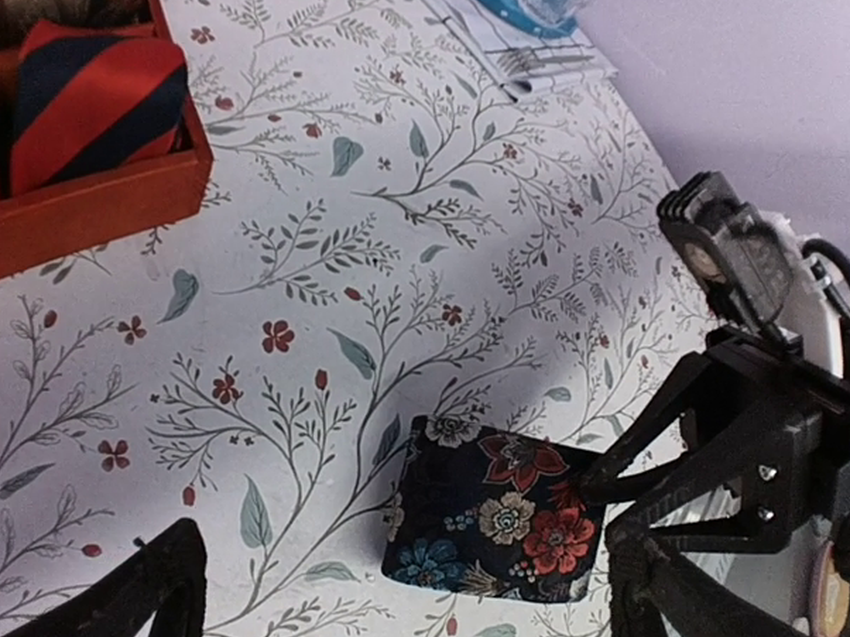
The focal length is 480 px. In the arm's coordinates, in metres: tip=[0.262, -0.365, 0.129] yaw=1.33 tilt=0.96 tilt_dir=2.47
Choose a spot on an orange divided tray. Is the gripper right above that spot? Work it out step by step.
Orange divided tray: pixel (10, 236)
Where the gripper would land: (265, 520)
Error right in the picture ≈ -0.125 m
Error up in the picture ≈ 0.092 m
Picture right, in the arm's axes = (cos(yaw), sin(yaw)) = (cos(1.33), sin(1.33)) = (0.238, 0.971)
Picture up, in the arm's axes = (-sin(yaw), cos(yaw)) = (-0.971, 0.238)
Move = error right × picture right + error up × picture up = -0.125 × (0.238, 0.971) + 0.092 × (-0.971, 0.238) = (-0.119, -0.099) m
Target = tip + move = (0.262, -0.365) + (-0.119, -0.099) = (0.143, -0.464) m
Length of the move = √((-0.119)² + (-0.099)²) = 0.155 m
Lined up (within 0.02 m)? 0.155 ≥ 0.02, so no
